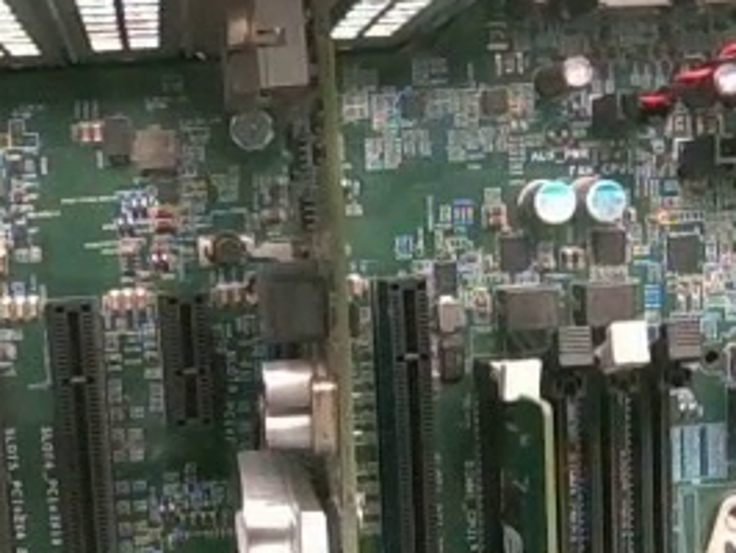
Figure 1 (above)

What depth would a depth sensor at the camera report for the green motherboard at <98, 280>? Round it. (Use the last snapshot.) 20 cm
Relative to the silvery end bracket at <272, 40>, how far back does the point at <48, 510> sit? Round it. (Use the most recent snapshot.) 6 cm
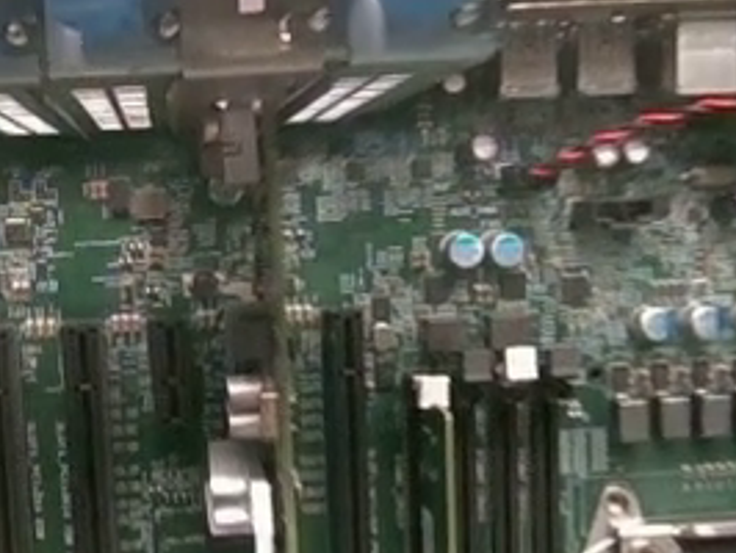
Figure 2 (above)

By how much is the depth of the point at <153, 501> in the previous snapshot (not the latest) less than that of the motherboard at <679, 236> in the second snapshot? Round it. 7 cm
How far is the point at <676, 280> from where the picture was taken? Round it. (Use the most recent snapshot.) 28 cm
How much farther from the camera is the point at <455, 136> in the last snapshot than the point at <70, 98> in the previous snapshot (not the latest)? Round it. 7 cm
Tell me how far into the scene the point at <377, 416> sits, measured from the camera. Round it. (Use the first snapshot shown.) 21 cm
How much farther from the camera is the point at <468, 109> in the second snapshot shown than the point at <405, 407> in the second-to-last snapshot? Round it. 6 cm
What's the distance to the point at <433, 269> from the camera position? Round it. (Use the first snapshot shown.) 21 cm
